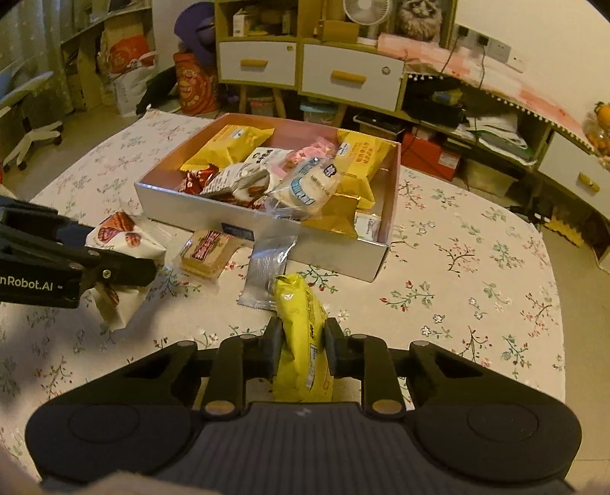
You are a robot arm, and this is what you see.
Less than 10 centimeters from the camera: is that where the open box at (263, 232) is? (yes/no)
no
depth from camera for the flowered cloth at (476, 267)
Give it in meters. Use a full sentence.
The range from the camera to the flowered cloth at (476, 267) is 0.262 meters.
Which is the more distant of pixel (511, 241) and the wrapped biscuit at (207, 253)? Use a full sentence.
Of the two, pixel (511, 241) and the wrapped biscuit at (207, 253), the farther is pixel (511, 241).
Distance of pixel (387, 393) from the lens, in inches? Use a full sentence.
The distance from the camera to pixel (387, 393) is 2.4 inches.
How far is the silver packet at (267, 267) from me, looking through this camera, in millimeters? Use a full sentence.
The camera sees the silver packet at (267, 267) at a depth of 215 millimeters.
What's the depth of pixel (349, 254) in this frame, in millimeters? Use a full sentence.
Along the camera's viewing axis, pixel (349, 254) is 224 millimeters out.
